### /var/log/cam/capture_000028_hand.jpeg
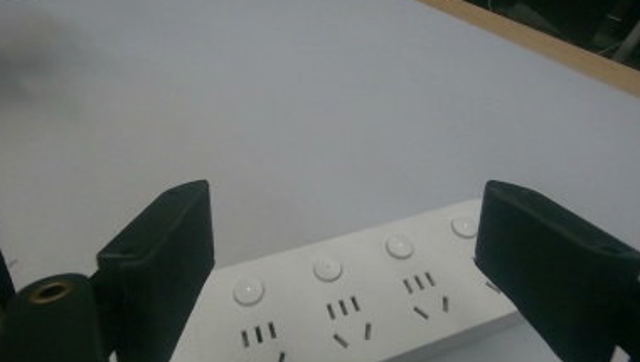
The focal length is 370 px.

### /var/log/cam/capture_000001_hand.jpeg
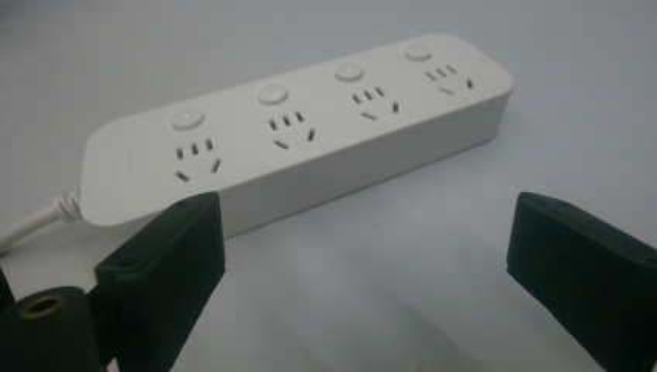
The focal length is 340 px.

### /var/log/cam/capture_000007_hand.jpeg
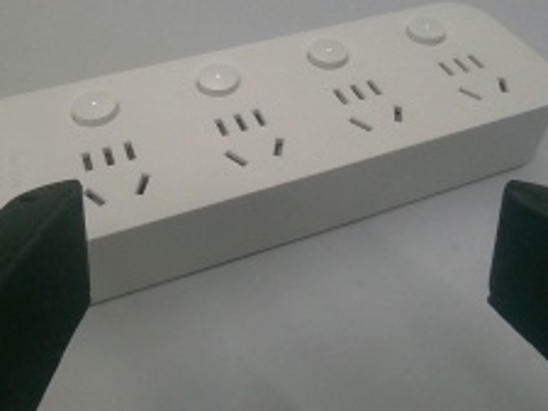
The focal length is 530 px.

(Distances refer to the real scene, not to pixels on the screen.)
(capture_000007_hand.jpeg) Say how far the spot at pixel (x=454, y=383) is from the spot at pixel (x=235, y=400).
roughly 6.0cm
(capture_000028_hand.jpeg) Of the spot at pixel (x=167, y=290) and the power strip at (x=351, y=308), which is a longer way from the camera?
the power strip at (x=351, y=308)
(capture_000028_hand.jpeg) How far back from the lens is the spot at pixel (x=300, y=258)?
roughly 19.5cm
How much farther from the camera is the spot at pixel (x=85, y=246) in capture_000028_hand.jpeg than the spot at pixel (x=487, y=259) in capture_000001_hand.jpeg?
8.6cm
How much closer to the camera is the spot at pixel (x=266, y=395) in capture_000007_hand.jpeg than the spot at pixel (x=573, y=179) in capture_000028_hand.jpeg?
14.8cm
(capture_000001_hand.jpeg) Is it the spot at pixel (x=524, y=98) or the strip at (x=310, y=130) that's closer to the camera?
the strip at (x=310, y=130)
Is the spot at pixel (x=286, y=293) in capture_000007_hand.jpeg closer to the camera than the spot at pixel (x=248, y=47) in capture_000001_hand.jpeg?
yes
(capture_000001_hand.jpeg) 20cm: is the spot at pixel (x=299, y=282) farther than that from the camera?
no
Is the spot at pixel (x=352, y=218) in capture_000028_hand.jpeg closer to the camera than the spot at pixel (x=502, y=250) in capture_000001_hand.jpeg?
no
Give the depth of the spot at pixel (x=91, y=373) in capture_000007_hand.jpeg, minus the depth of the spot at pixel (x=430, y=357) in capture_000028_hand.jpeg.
-4.9cm
